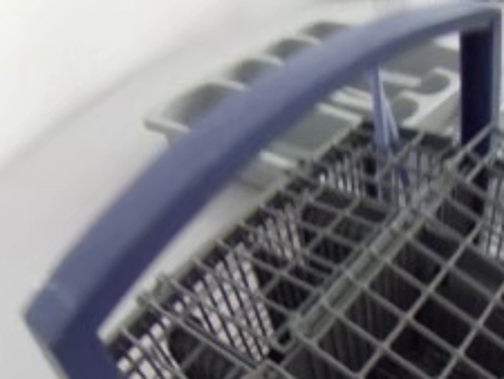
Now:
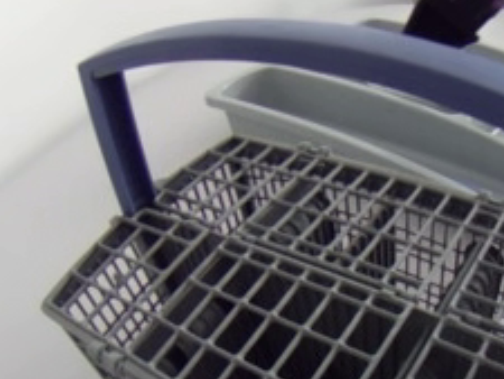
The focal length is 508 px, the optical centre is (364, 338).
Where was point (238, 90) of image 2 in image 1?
[177, 112]
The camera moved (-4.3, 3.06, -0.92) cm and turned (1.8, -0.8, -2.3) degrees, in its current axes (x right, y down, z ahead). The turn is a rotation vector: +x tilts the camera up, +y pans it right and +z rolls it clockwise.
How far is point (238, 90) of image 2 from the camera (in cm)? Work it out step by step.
Same point in image 1: (177, 112)
Lens distortion: too large to triangulate
Depth by eye ≈ 46.4 cm
